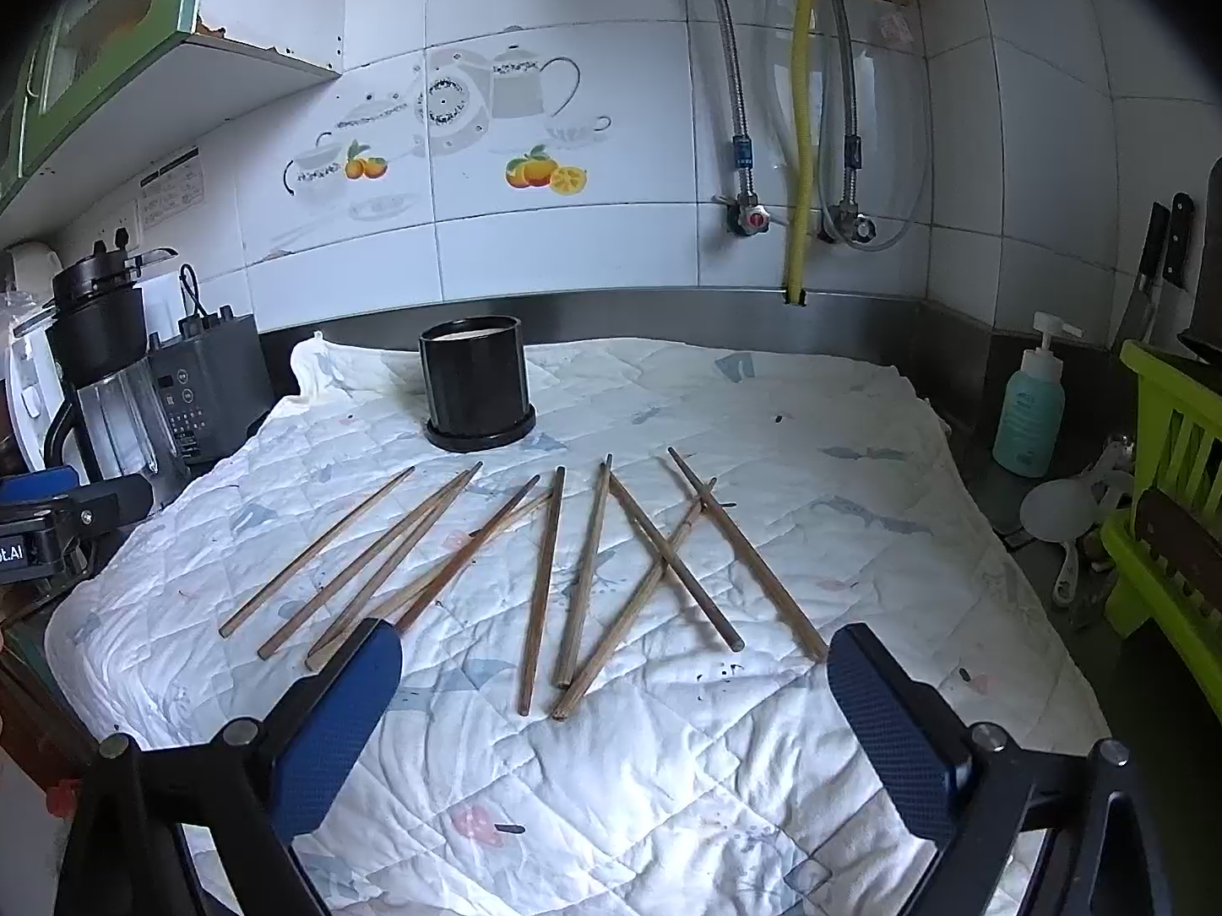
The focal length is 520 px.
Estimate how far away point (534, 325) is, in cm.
62.7
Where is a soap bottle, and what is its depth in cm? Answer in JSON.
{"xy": [1032, 408], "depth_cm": 37.7}
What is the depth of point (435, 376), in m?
0.466
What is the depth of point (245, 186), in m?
0.542
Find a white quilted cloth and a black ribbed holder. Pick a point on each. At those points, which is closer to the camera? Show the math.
White quilted cloth: at (708, 826), depth ≈ 18.6 cm
Black ribbed holder: at (469, 358), depth ≈ 45.1 cm
Comparison: 18.6 < 45.1
Closer: white quilted cloth
